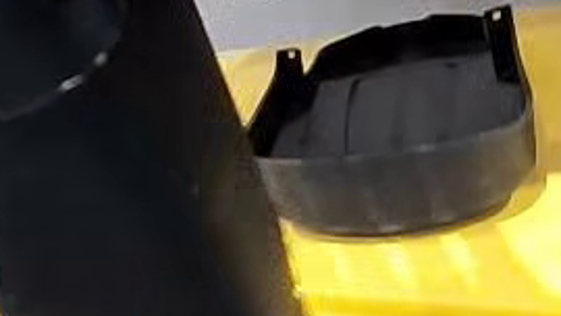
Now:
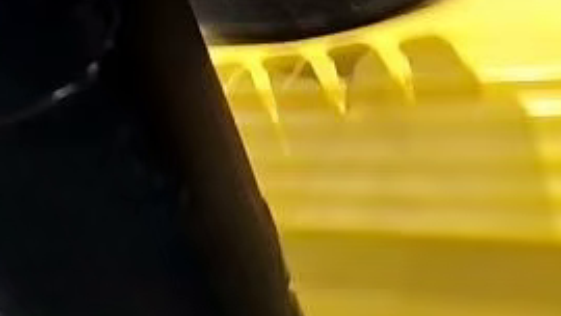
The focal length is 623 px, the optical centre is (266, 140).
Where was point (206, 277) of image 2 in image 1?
on the gripper
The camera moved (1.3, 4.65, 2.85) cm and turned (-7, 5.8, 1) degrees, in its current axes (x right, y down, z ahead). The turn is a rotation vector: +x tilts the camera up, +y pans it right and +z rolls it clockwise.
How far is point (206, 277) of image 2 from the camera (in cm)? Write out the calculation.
In image 1: it moves with the camera, so can't triangulate
Estimated depth ≈ 6.4 cm
